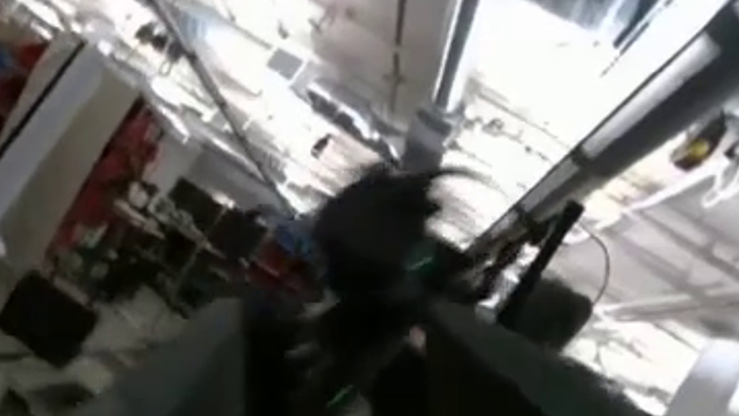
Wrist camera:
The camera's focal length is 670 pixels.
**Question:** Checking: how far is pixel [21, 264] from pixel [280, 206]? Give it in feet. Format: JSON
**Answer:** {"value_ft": 6.6}

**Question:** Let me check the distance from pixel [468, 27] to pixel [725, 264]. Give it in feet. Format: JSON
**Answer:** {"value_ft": 8.4}

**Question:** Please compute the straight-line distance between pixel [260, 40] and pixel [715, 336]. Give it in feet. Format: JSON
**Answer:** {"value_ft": 13.5}

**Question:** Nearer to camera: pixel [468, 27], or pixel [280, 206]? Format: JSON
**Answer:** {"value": "pixel [468, 27]"}

